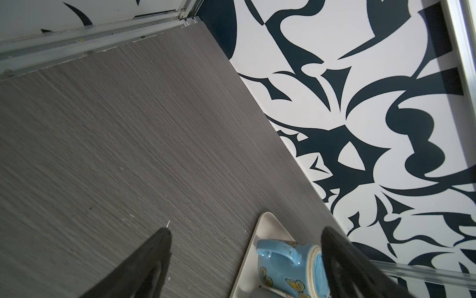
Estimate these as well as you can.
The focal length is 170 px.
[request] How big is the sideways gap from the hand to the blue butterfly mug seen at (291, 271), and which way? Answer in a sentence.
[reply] The left-right offset of the blue butterfly mug seen at (291, 271) with respect to the end effector is 8.4 centimetres to the right.
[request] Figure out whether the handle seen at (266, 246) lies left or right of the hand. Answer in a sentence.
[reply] For alignment with the handle seen at (266, 246), the direction of travel is right.
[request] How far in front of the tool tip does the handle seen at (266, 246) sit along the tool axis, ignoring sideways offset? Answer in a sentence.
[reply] Looking down the gripper's axis, the fingertips are behind the handle seen at (266, 246) by 13.0 centimetres.
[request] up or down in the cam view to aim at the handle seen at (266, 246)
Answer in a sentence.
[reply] In my own camera frame, to point at the handle seen at (266, 246) I have to go down.
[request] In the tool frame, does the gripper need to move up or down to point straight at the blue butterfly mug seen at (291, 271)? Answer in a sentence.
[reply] In the gripper frame, pointing straight at the blue butterfly mug seen at (291, 271) requires the gripper to move down.
